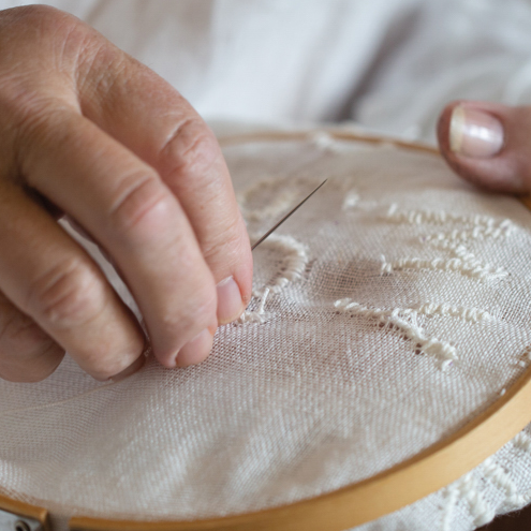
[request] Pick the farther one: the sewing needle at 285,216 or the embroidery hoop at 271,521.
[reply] The sewing needle.
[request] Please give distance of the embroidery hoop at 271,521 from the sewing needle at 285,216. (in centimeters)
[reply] 10.4 cm.
